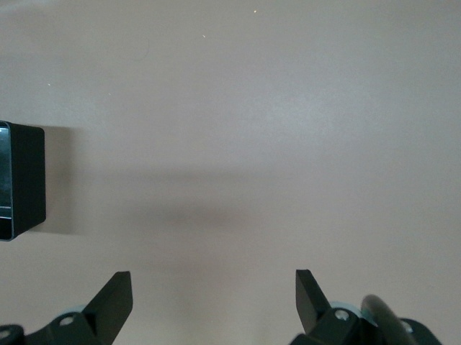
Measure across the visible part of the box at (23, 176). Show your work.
True size ≈ 22.8 cm
Endpoints: (23, 125), (23, 233)
Size in pixels = 233 - 125 = 108 px
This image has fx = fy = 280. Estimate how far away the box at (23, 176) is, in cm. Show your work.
Depth = focal length * true size / size in pixels = 280 * 22.8 / 108 = 59.1 cm
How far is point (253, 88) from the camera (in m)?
0.589
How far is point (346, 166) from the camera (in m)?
0.592
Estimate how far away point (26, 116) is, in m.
0.639
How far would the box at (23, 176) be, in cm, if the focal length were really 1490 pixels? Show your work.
Depth = focal length * true size / size in pixels = 1490 * 22.8 / 108 = 314.6 cm
